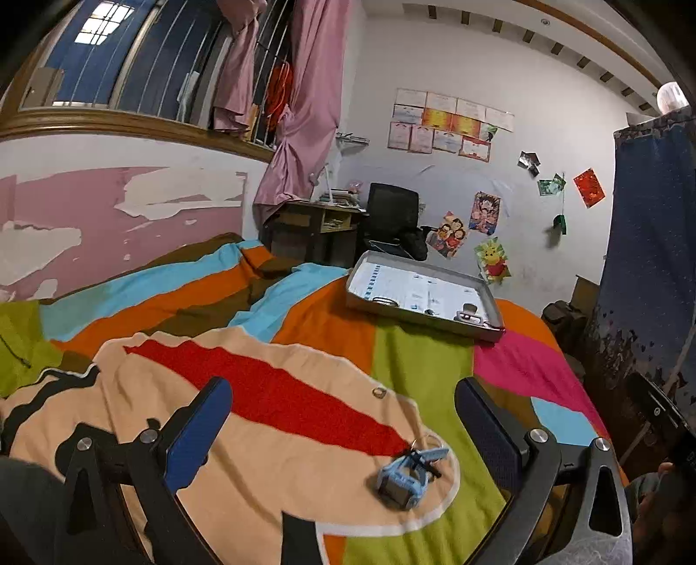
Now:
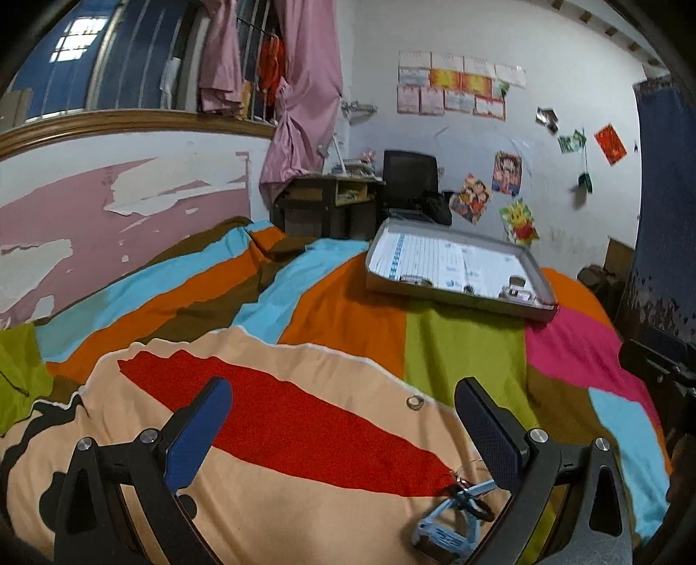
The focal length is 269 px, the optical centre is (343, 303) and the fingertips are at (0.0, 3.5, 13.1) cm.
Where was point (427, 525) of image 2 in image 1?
[388, 469]
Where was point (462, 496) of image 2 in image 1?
[414, 455]
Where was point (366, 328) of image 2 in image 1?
[343, 336]
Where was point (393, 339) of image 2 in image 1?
[364, 346]
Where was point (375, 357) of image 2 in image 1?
[349, 358]
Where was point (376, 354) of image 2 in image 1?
[350, 356]
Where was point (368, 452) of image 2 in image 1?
[343, 423]
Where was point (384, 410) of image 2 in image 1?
[356, 396]
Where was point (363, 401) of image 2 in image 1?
[339, 388]
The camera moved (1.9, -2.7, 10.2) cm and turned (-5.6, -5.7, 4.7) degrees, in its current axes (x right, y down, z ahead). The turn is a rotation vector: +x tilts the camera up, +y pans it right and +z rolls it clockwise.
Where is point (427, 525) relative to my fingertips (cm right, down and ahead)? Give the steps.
Match in image 1: (388, 469)
Lens distortion: too large to triangulate
Depth ~ 14.7 cm
Right of the camera ~ 6.5 cm
Down from the camera ~ 17.3 cm
Offset = (right, down, depth) - fingertips = (6.5, 17.3, 14.7) - (0.0, 3.5, 13.1) = (6.5, 13.8, 1.6) cm
If I closed now, would that point be between the fingertips? no
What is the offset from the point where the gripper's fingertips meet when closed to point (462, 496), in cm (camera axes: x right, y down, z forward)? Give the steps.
Match in image 1: (414, 455)
Lens distortion: too large to triangulate
Depth ~ 17.3 cm
Right of the camera ~ 10.4 cm
Down from the camera ~ 16.9 cm
Offset = (right, down, depth) - fingertips = (10.4, 16.9, 17.3) - (0.0, 3.5, 13.1) = (10.4, 13.4, 4.2) cm
If I closed now, would that point be between the fingertips? no
